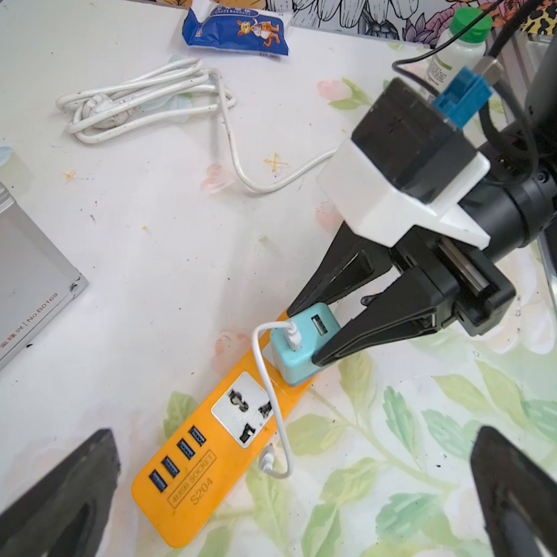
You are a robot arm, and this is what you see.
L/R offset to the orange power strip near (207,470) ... left 59 millimeters
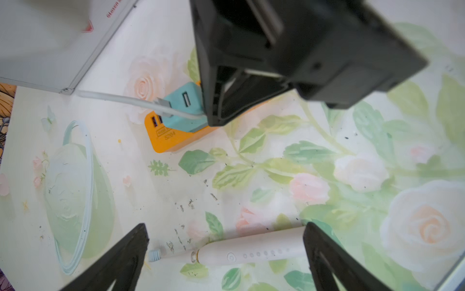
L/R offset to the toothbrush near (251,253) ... right 26 millimeters
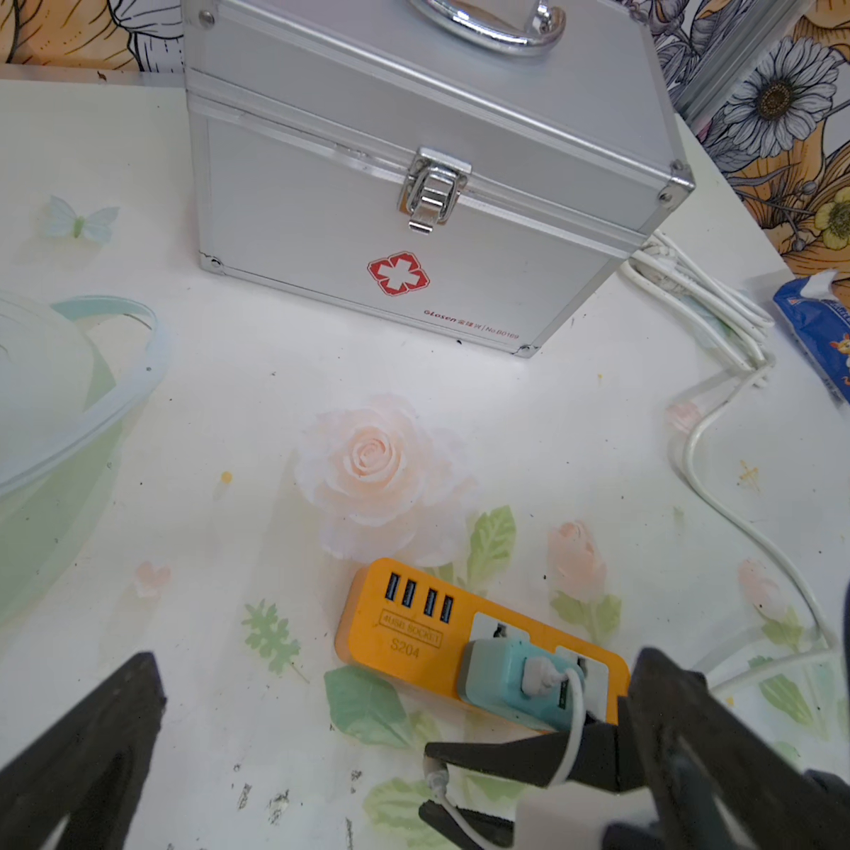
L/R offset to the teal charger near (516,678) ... right 50 millimeters
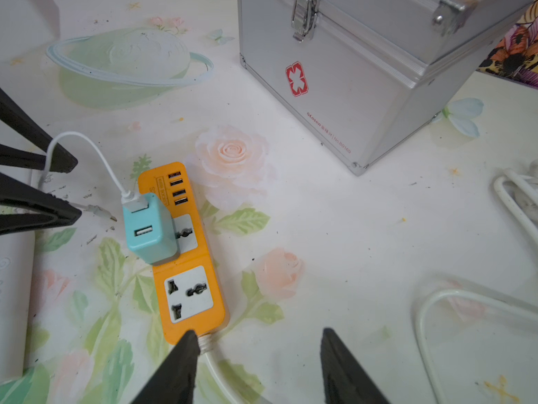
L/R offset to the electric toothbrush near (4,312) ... left 210 millimeters
